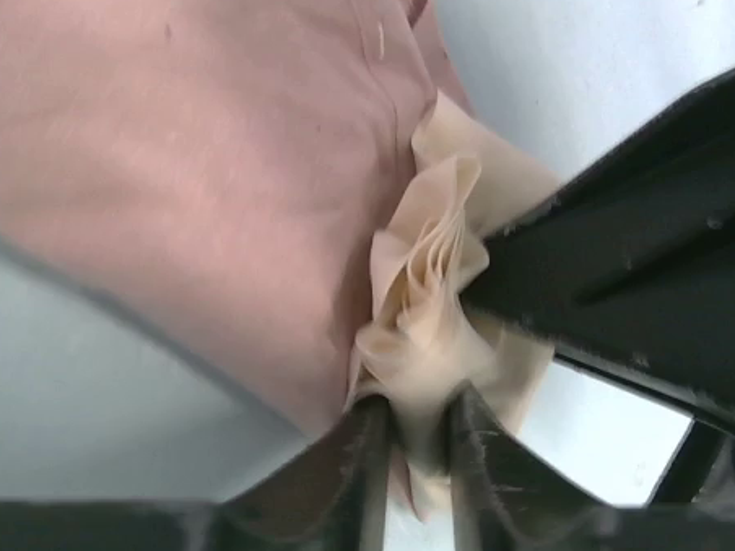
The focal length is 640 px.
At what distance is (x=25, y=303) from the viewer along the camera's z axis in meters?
0.108

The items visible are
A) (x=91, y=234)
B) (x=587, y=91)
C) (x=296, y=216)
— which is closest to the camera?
(x=91, y=234)

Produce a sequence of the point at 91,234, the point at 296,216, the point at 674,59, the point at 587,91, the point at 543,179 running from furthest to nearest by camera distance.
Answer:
the point at 674,59
the point at 587,91
the point at 543,179
the point at 296,216
the point at 91,234

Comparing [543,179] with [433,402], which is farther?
[543,179]

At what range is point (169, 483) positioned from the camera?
12.3cm

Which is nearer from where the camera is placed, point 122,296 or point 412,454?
point 122,296

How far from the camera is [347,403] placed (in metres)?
0.131

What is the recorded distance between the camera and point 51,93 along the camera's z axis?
0.098 m

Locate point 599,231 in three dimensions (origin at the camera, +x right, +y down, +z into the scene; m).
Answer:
(0.049, -0.009, 0.131)

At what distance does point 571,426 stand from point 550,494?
14.8 cm

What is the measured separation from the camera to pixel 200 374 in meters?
0.127

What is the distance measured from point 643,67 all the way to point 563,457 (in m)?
0.150

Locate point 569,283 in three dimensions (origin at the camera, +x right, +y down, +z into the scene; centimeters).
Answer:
(4.3, 0.2, 13.2)

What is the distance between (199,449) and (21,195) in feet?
0.187

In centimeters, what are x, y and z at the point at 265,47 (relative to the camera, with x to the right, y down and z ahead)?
(-1.8, -4.2, 12.2)

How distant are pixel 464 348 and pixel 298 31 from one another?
0.233ft

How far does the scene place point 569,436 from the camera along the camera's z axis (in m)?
0.215

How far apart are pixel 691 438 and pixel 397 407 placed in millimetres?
249

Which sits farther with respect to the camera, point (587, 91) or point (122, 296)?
point (587, 91)

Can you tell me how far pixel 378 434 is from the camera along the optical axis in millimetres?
111

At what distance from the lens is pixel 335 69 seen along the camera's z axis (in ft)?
0.433

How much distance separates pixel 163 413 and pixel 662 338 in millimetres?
97

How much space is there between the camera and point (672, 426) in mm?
269
